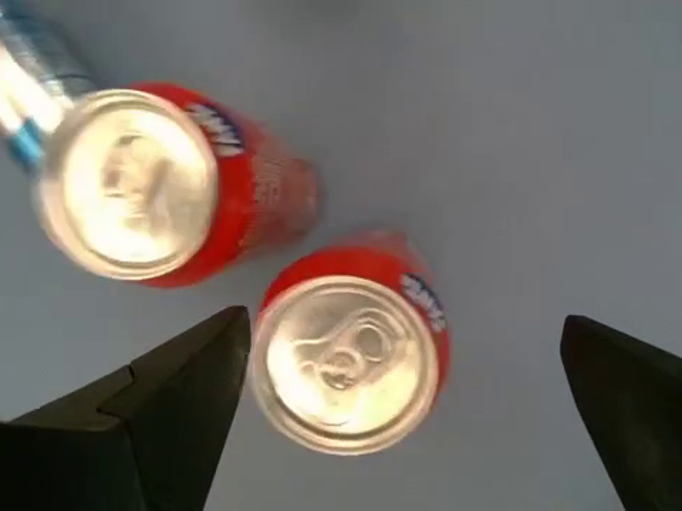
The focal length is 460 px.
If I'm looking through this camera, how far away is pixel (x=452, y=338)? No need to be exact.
Approximately 228mm
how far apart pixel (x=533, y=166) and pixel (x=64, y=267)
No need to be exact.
Approximately 252mm
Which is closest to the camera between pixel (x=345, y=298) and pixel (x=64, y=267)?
Pixel (x=345, y=298)
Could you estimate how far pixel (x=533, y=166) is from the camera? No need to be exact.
Approximately 216mm
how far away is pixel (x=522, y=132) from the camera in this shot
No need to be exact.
Approximately 215mm
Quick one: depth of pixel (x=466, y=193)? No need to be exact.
Approximately 222mm
